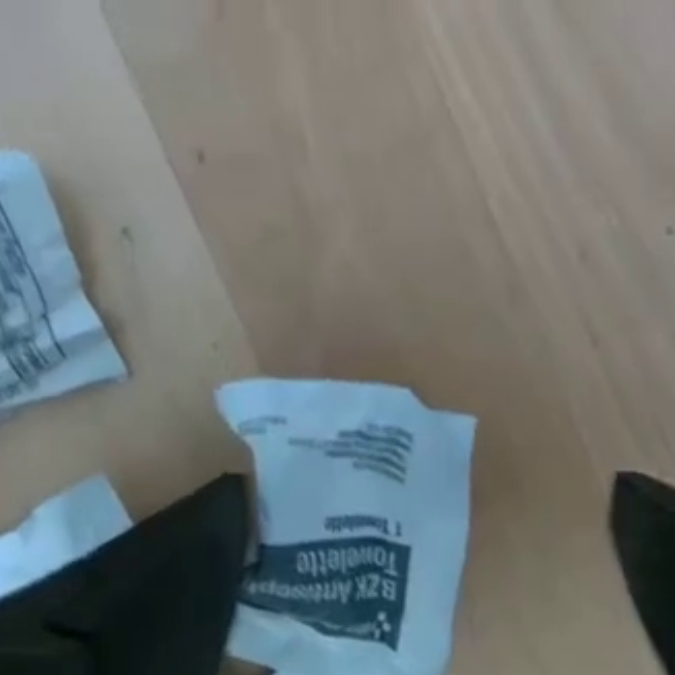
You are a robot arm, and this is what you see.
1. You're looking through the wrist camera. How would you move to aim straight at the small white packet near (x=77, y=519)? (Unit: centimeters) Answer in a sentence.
Move 5.9 cm to the left and 0.6 cm down.
